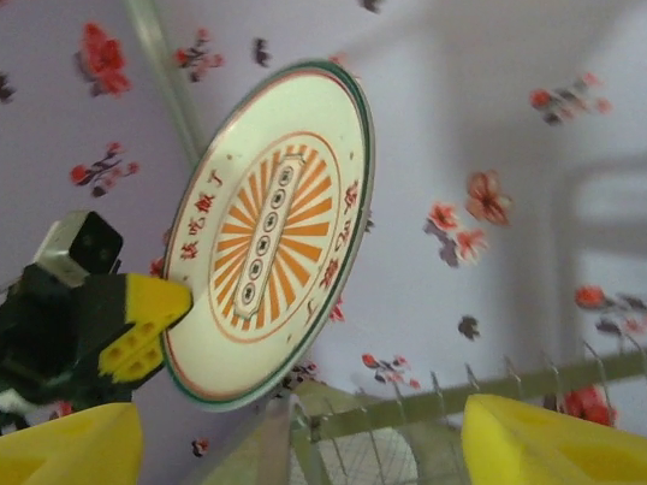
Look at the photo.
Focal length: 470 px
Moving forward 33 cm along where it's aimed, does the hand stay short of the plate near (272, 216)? no
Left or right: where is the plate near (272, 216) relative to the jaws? The answer is left.
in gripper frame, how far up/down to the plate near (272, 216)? Go 2.0 cm down.
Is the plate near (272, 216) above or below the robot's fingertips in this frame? In the frame, the plate near (272, 216) is above the robot's fingertips.
